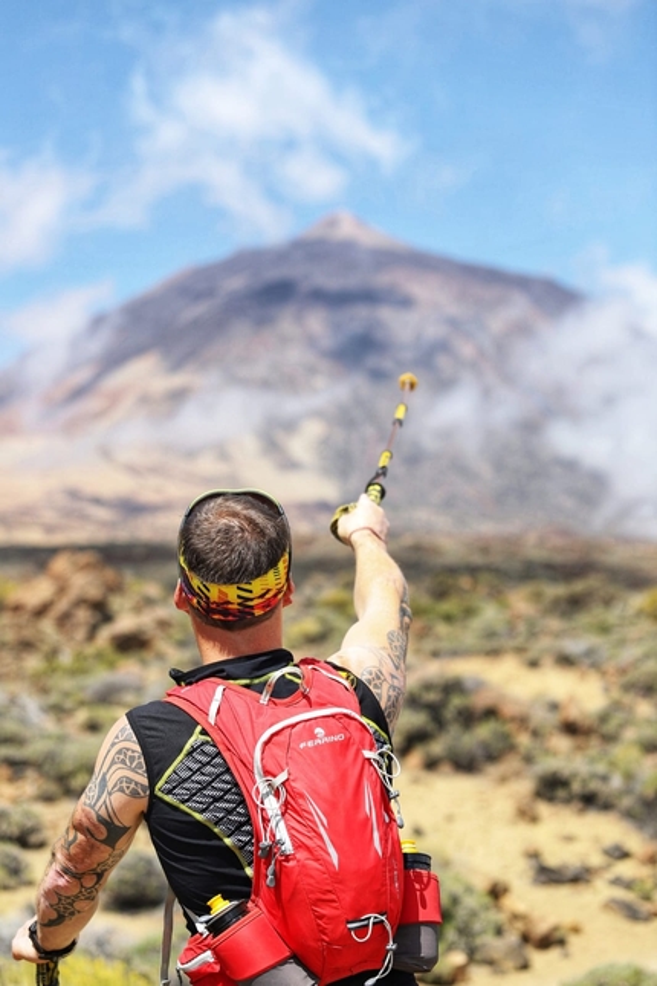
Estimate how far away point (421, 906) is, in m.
1.812
